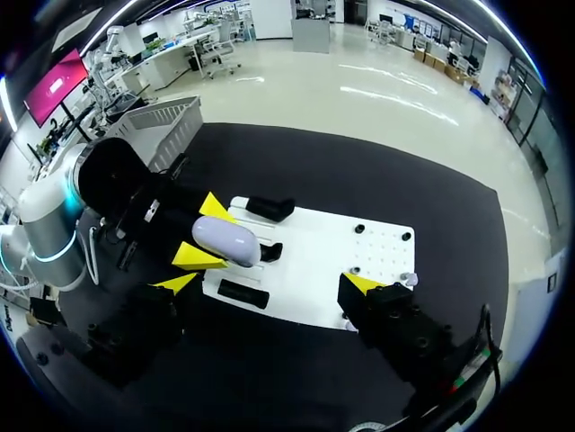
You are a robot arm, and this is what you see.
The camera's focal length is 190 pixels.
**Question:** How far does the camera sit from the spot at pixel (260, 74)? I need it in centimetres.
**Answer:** 214.9 centimetres

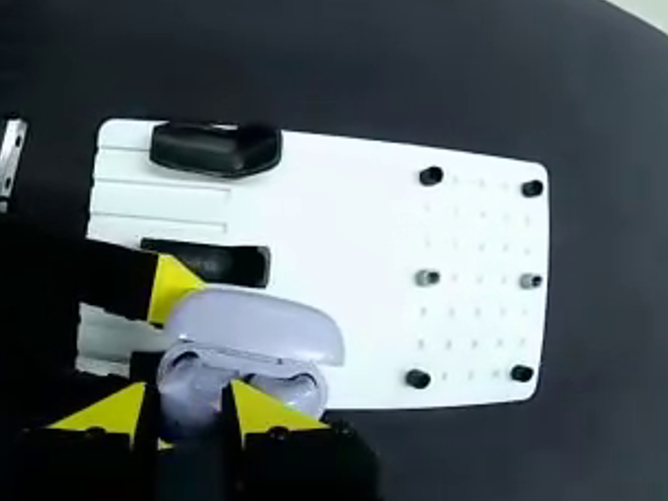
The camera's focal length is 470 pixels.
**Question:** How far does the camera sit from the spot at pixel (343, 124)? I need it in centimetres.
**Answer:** 27.6 centimetres

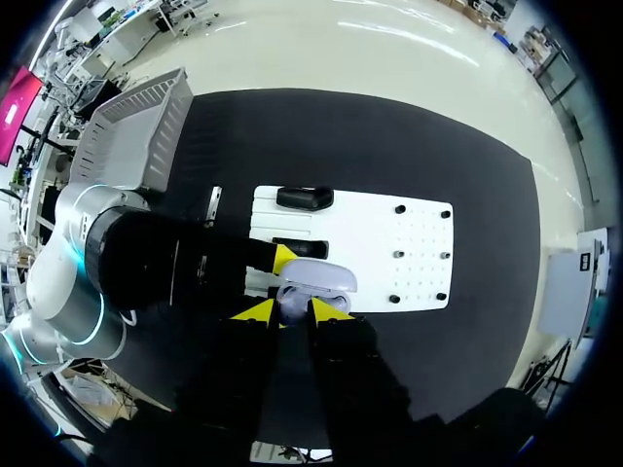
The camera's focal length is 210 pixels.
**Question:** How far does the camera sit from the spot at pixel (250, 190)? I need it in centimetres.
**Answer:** 27.8 centimetres

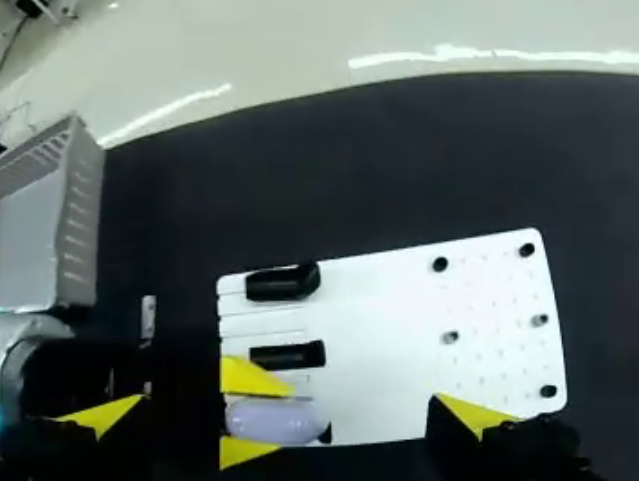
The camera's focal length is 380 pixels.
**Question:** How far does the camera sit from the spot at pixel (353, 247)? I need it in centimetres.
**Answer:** 33.3 centimetres

